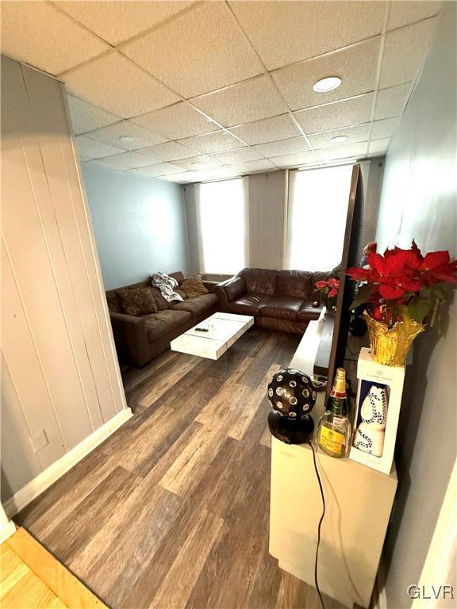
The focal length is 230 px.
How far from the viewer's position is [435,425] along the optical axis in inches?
25.7

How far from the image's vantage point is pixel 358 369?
2.26 feet

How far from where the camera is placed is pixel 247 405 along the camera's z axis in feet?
6.88

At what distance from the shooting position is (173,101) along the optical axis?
162cm

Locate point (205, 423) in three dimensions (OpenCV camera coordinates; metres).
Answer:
(-0.19, 0.98, 1.91)

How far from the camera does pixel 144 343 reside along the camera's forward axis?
260 cm

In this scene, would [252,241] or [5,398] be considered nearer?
[5,398]

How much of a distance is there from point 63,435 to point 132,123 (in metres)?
2.43

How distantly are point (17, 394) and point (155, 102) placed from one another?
2.06 meters

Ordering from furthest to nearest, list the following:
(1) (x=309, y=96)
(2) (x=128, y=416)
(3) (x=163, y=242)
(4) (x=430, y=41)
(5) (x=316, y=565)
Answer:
(3) (x=163, y=242), (2) (x=128, y=416), (1) (x=309, y=96), (4) (x=430, y=41), (5) (x=316, y=565)

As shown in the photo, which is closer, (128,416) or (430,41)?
(430,41)

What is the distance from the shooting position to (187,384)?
2406mm

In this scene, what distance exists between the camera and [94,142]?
7.49 feet

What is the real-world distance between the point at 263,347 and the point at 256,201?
262cm

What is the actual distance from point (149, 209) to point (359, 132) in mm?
3151

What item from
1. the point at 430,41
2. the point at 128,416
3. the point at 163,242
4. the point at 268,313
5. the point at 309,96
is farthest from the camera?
the point at 163,242

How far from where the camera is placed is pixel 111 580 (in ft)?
3.48

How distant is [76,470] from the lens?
5.12 feet

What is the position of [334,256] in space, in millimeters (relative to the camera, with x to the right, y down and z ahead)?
(1764, -799, 3855)

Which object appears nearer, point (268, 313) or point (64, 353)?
point (64, 353)

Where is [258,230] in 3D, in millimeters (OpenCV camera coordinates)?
(545, -1358, 4238)

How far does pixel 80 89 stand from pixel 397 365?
7.24ft

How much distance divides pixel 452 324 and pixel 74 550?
6.22ft
